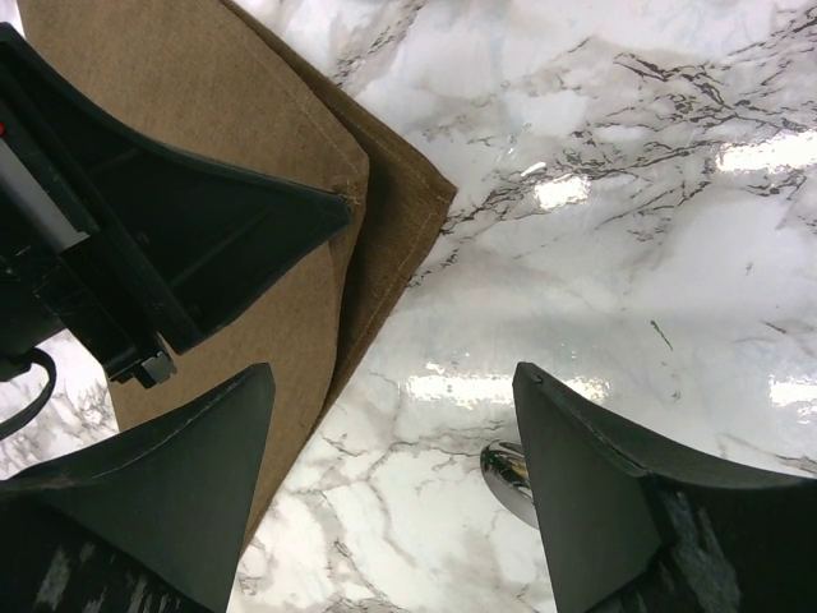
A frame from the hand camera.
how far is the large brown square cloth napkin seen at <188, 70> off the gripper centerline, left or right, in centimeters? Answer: Left by 12.9 centimeters.
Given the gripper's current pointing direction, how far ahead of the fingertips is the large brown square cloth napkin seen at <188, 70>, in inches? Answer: 8.9 inches.
